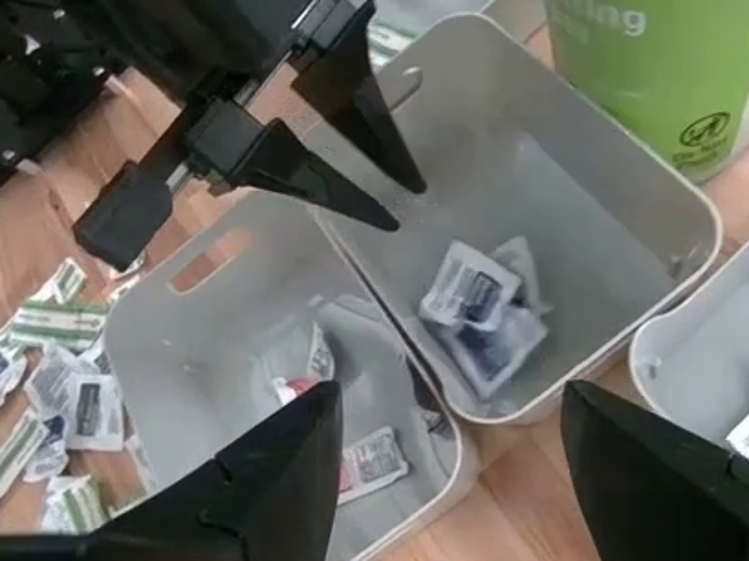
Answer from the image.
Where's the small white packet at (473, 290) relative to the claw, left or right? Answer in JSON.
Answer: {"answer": "right"}
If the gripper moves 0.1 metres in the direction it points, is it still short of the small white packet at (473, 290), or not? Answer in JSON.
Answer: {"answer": true}
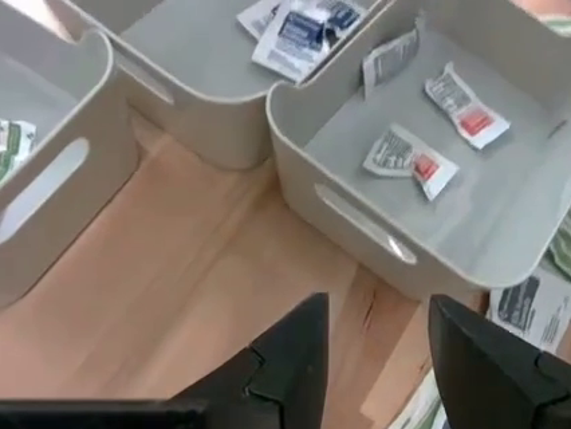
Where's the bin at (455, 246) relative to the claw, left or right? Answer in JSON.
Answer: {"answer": "right"}
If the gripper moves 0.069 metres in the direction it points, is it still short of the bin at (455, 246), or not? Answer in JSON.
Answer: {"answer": true}
